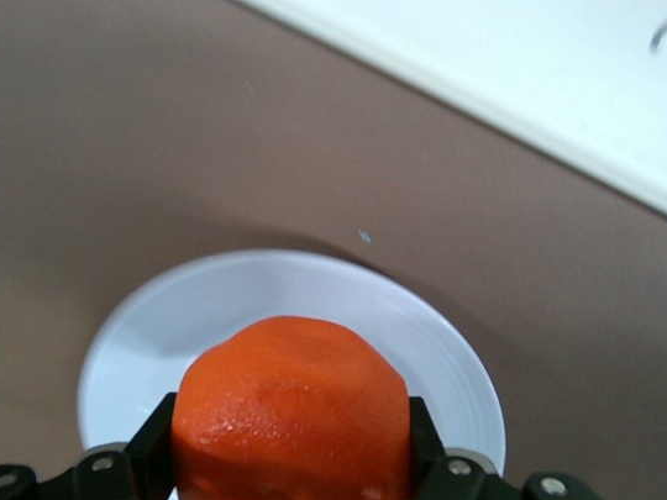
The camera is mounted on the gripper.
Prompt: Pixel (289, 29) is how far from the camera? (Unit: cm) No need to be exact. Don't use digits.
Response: twenty-one centimetres

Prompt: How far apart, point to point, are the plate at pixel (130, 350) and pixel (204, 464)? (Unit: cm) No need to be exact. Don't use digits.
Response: twelve centimetres

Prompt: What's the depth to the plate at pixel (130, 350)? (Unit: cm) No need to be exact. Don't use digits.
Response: twenty-three centimetres

